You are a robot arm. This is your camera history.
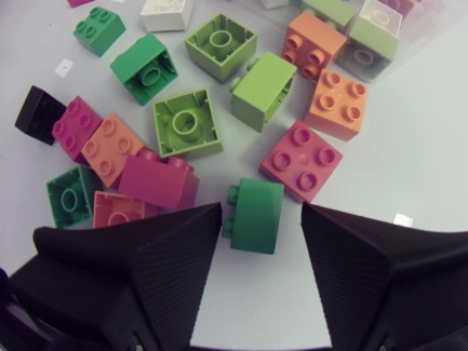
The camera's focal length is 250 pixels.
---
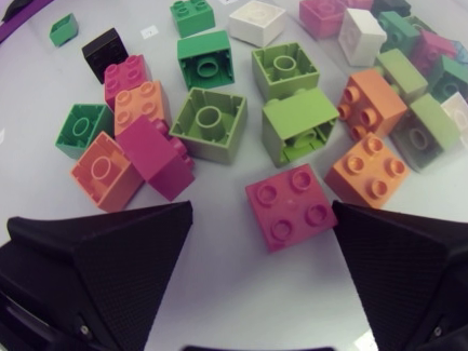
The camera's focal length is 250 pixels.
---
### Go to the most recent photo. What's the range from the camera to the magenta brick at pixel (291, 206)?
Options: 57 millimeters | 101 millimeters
101 millimeters

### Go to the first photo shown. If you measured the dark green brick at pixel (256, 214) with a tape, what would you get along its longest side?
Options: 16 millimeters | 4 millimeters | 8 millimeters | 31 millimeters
31 millimeters

